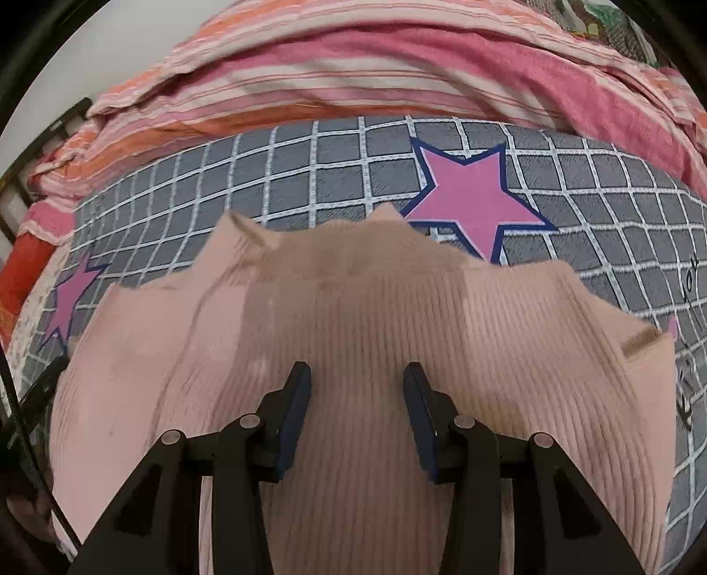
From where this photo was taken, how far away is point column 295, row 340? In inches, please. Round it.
Approximately 5 in

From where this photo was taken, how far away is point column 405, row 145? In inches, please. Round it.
Approximately 7 in

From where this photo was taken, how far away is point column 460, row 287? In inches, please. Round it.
Approximately 5 in

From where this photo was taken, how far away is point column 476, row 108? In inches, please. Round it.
Approximately 8 in

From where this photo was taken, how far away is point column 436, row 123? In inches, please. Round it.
Approximately 7 in

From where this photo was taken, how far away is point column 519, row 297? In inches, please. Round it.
Approximately 5 in

